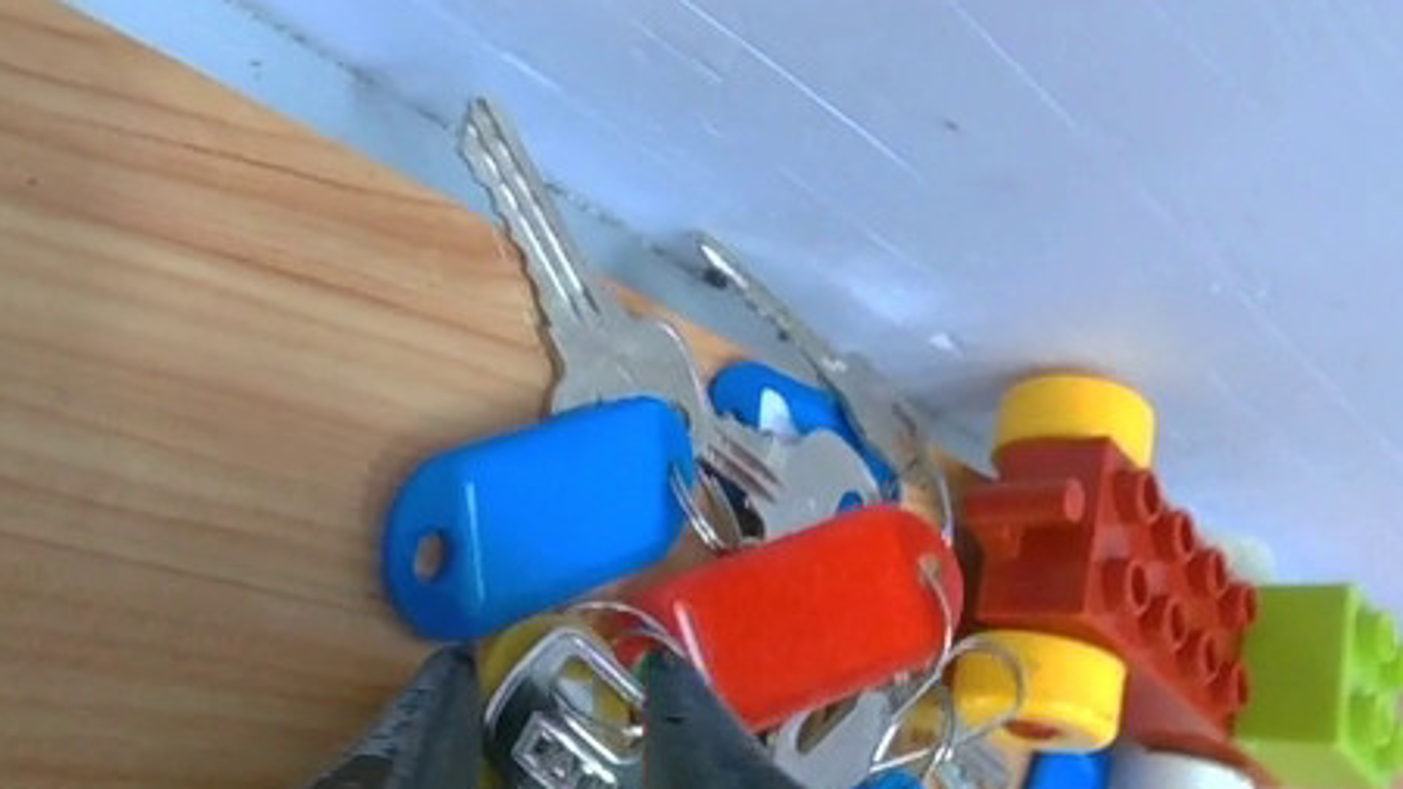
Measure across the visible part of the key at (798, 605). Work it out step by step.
Real size ≈ 2.1 cm
Edge pixels: (774, 537), (834, 704)
Apparent size = sqrt((834 - 774)^2 + (704 - 537)^2) = 177 px
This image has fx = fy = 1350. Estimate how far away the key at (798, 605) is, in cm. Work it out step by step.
Distance = focal length * real size / apparent size = 1350 * 2.1 / 177 = 16.0 cm
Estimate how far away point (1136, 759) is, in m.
0.257
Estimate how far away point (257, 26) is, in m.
0.139
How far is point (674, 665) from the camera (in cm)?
14.0
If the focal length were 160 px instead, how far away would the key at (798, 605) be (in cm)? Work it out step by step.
Distance = focal length * real size / apparent size = 160 * 2.1 / 177 = 1.9 cm
